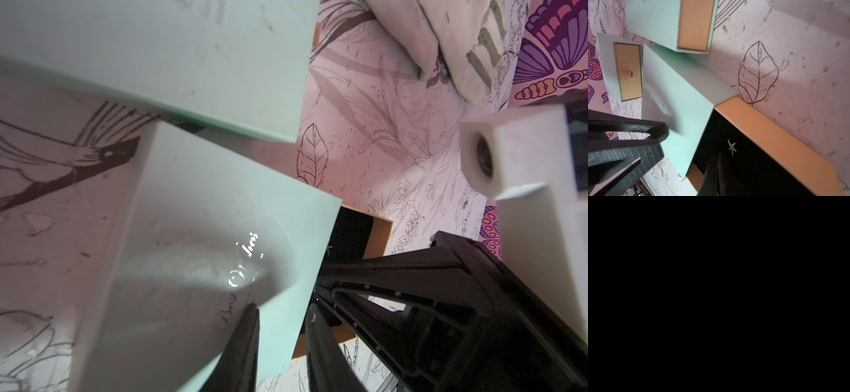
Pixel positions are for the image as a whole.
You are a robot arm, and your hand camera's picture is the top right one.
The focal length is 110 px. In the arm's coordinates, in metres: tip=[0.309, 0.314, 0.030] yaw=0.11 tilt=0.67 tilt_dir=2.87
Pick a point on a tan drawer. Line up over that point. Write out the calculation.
Tan drawer: pixel (775, 135)
Going straight down, the gripper lands at: (730, 145)
Gap right in the picture: about 0.040 m
Gap up in the picture: about 0.034 m
Picture right, in the arm's axes = (cos(yaw), sin(yaw)) = (cos(0.11), sin(0.11)) = (0.994, 0.110)
Picture up, in the arm's axes = (-sin(yaw), cos(yaw)) = (-0.110, 0.994)
Move = gap right * picture right + gap up * picture up = 0.040 * (0.994, 0.110) + 0.034 * (-0.110, 0.994) = (0.036, 0.038) m
Target = tip + move = (0.309, 0.314) + (0.036, 0.038) = (0.345, 0.352) m
Distance to move = sqrt(0.036^2 + 0.038^2) = 0.052 m
Lined up to begin with (within 0.02 m)? 0.052 >= 0.02, so no
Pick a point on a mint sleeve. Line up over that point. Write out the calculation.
Mint sleeve: pixel (682, 101)
Going straight down, the gripper lands at: (730, 145)
Gap right in the picture: about -0.023 m
Gap up in the picture: about 0.048 m
Picture right, in the arm's axes = (cos(yaw), sin(yaw)) = (cos(0.11), sin(0.11)) = (0.994, 0.110)
Picture up, in the arm's axes = (-sin(yaw), cos(yaw)) = (-0.110, 0.994)
Move = gap right * picture right + gap up * picture up = -0.023 * (0.994, 0.110) + 0.048 * (-0.110, 0.994) = (-0.028, 0.045) m
Target = tip + move = (0.309, 0.314) + (-0.028, 0.045) = (0.281, 0.359) m
Distance to move = sqrt((-0.028)^2 + 0.045^2) = 0.053 m
Lined up to begin with (within 0.02 m)? 0.053 >= 0.02, so no
